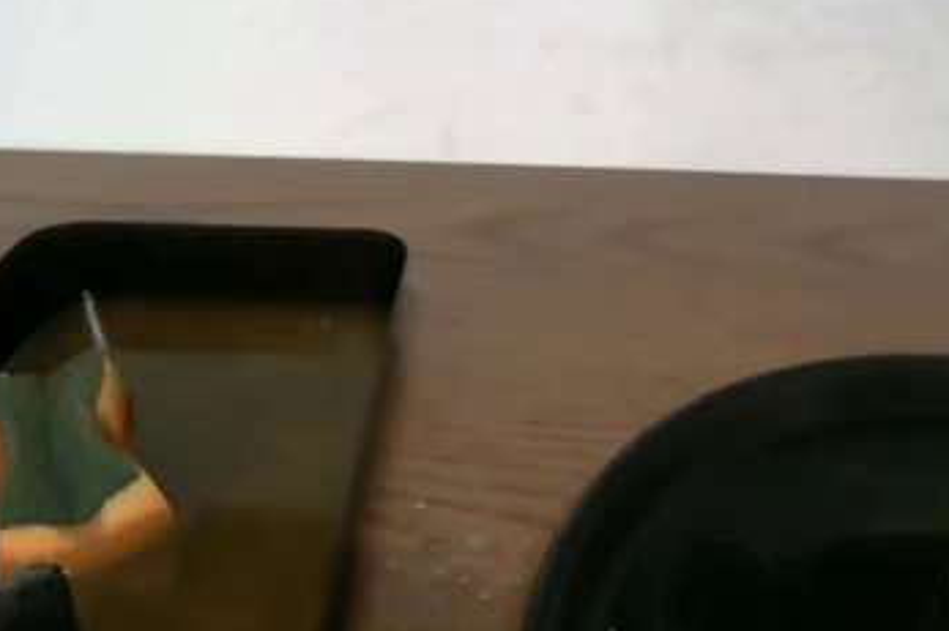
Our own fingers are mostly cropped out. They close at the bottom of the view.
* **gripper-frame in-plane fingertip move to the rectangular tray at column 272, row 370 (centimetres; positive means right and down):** [-10.3, 13.0]
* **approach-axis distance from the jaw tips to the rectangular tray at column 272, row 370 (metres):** 0.272
